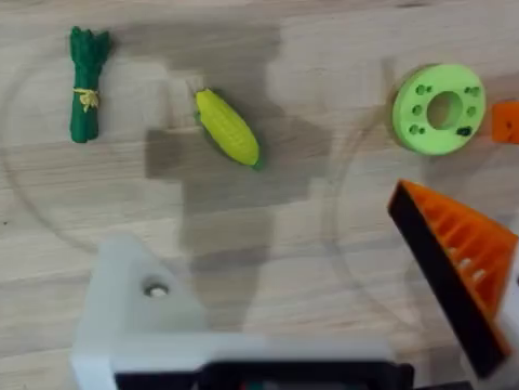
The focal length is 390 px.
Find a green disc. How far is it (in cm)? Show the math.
Pixel: (450, 80)
Opposite edges: (394, 109), (484, 109)
Span in pixels = 484 - 394 = 90 px
Real span ≈ 9.1 cm
Distance = focal length * real span / span in pixels = 390 * 9.1 / 90 = 39.4 cm
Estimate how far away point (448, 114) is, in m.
0.408
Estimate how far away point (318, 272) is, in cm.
43.8
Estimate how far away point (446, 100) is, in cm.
40.4
